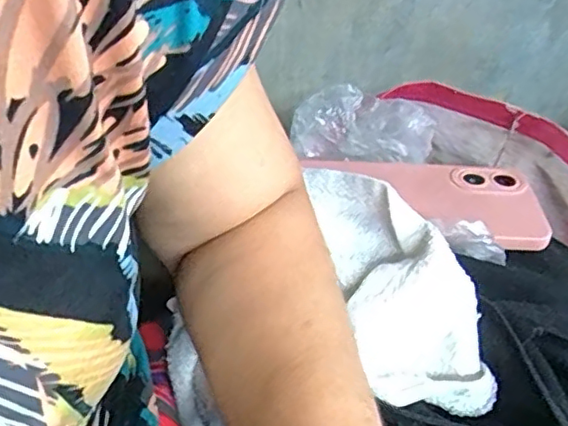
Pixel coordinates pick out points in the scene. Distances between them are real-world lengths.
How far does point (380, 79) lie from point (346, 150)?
153 millimetres

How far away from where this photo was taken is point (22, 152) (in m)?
0.18

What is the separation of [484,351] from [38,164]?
25.2 cm

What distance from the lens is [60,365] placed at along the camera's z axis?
0.21 metres

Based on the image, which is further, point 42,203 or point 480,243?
point 480,243

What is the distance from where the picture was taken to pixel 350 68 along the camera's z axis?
566mm

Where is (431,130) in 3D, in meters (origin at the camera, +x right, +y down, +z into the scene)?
(0.107, -0.060, 0.440)

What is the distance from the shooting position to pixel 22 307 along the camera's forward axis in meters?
0.20

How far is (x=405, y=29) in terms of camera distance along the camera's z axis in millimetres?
562

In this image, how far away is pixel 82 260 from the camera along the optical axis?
21.3 cm

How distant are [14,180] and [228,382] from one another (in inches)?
4.86

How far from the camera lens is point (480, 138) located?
0.48 metres

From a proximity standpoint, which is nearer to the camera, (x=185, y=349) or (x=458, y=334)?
(x=458, y=334)

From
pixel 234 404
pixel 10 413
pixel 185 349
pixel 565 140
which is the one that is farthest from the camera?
pixel 565 140

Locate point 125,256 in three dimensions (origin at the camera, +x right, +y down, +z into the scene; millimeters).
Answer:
(-59, 16, 222)

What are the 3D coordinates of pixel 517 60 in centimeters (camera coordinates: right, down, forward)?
(24.5, -16.0, 64.0)

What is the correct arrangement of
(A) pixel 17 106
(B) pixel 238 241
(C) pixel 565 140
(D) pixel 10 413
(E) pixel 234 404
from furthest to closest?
(C) pixel 565 140
(B) pixel 238 241
(E) pixel 234 404
(D) pixel 10 413
(A) pixel 17 106

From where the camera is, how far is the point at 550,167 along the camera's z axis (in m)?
0.46

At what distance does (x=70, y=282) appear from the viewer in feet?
0.69

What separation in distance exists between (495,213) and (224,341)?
225 mm

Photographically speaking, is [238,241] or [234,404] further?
[238,241]
